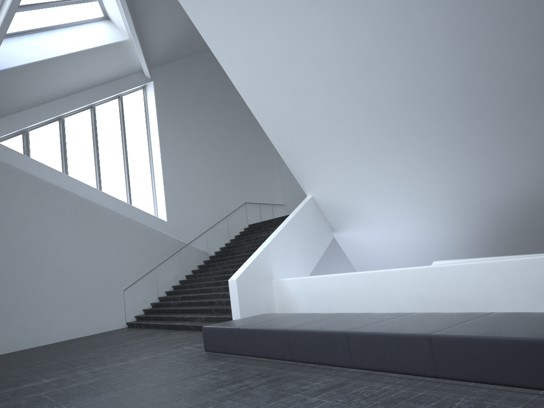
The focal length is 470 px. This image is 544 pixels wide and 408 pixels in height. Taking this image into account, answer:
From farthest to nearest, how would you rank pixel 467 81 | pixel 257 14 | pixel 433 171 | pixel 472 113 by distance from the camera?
1. pixel 433 171
2. pixel 257 14
3. pixel 472 113
4. pixel 467 81

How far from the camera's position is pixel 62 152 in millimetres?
16095

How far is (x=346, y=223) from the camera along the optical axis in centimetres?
1688

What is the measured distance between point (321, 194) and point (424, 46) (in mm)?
7879

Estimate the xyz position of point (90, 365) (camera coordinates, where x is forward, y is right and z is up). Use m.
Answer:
(9.21, -3.55, -3.15)

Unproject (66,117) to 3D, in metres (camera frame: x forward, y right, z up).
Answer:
(16.46, -7.19, 3.03)

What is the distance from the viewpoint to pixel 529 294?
7.67 metres

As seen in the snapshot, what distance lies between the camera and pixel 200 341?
10.6m

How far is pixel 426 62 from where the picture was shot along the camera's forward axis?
896 centimetres

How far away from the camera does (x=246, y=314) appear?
37.3 ft

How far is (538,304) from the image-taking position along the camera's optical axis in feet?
24.8

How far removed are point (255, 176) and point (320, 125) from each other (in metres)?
11.7

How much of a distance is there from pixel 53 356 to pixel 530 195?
11595 millimetres

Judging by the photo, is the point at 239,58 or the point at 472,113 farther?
the point at 239,58

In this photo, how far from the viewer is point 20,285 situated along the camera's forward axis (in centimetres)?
1364

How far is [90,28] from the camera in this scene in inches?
608

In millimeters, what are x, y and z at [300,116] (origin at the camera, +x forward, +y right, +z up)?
(12790, 772, 2372)

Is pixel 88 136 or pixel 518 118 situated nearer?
pixel 518 118

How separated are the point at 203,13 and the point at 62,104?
23.3ft

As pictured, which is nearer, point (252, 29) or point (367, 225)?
point (252, 29)

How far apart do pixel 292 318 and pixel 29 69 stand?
10723 millimetres

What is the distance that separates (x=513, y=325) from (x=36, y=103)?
14817 mm

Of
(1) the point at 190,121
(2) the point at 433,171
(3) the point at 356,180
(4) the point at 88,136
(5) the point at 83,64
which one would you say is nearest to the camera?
(2) the point at 433,171
